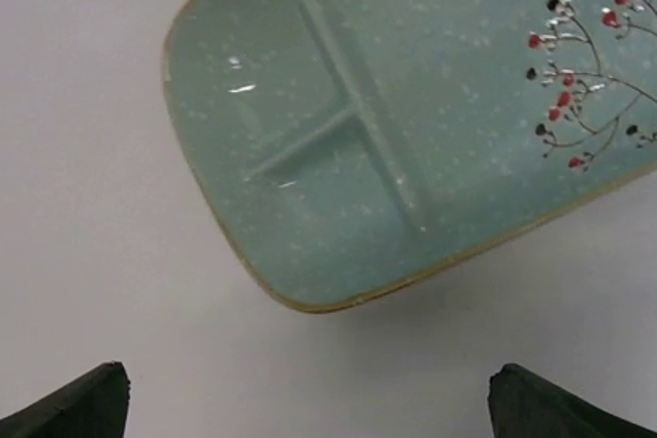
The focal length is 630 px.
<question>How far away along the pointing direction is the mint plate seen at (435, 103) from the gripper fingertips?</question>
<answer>11.3 centimetres</answer>
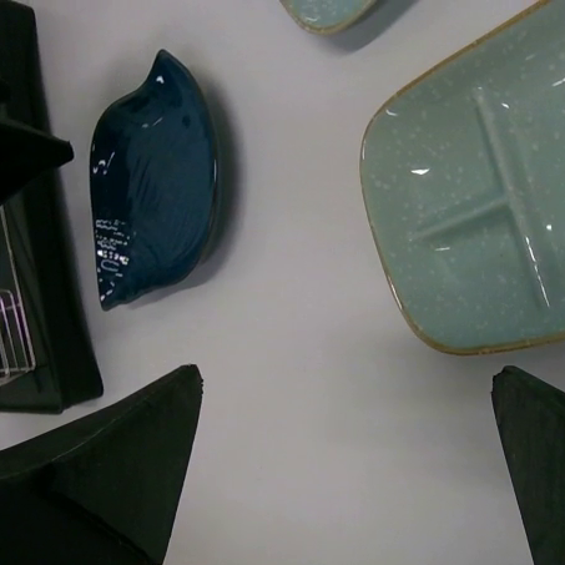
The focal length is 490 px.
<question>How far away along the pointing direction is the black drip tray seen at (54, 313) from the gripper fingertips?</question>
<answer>23.1 centimetres</answer>
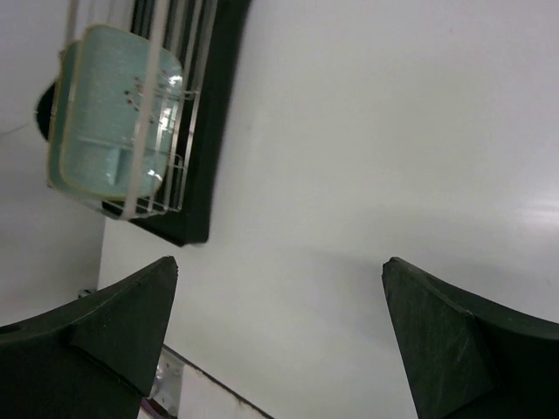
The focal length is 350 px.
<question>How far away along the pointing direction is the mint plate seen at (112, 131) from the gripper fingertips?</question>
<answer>30.6 centimetres</answer>
